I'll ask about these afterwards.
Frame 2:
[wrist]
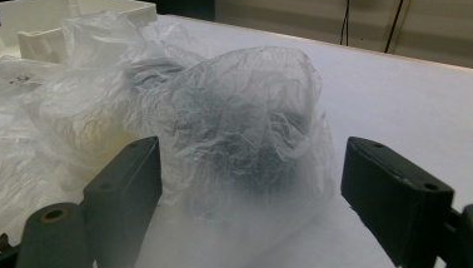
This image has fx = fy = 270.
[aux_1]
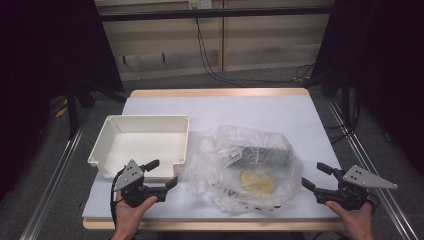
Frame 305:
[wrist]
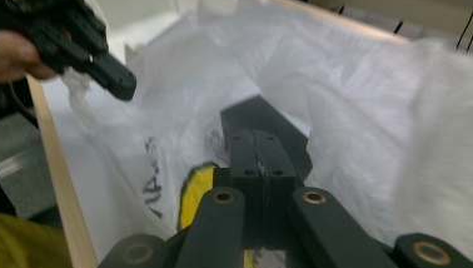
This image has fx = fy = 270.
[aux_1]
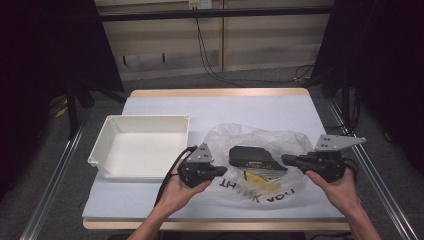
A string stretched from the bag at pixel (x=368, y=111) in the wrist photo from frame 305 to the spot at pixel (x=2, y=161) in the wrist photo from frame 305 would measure 1682 mm.
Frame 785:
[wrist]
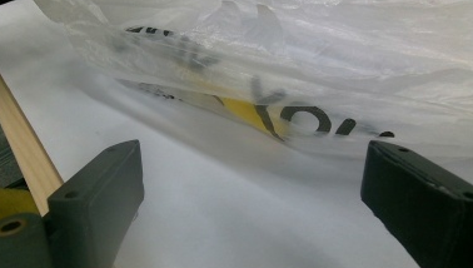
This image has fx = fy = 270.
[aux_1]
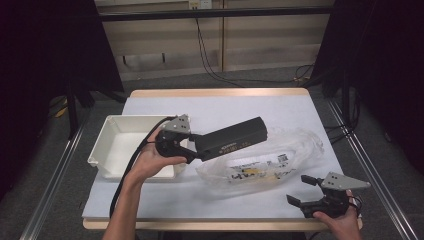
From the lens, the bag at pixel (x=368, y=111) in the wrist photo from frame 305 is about 341 mm away.
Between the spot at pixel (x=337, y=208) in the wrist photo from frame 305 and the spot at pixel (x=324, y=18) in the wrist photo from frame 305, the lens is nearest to the spot at pixel (x=337, y=208) in the wrist photo from frame 305.
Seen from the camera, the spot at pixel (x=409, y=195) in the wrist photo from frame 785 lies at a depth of 71 mm.
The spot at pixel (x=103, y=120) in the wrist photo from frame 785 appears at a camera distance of 221 mm.
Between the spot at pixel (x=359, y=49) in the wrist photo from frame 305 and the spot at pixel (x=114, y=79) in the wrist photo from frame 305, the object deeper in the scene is the spot at pixel (x=359, y=49) in the wrist photo from frame 305.
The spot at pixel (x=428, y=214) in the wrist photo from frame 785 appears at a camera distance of 66 mm.
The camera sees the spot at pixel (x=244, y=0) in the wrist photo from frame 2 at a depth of 1602 mm.
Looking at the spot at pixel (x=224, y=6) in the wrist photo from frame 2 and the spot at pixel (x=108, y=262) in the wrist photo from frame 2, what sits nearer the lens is the spot at pixel (x=108, y=262) in the wrist photo from frame 2.
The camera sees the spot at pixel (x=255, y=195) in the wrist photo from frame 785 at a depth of 160 mm.
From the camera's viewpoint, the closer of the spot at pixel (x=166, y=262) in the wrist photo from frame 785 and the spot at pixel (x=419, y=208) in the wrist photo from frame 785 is the spot at pixel (x=419, y=208) in the wrist photo from frame 785.
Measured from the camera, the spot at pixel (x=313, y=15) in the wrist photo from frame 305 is 545 mm away.
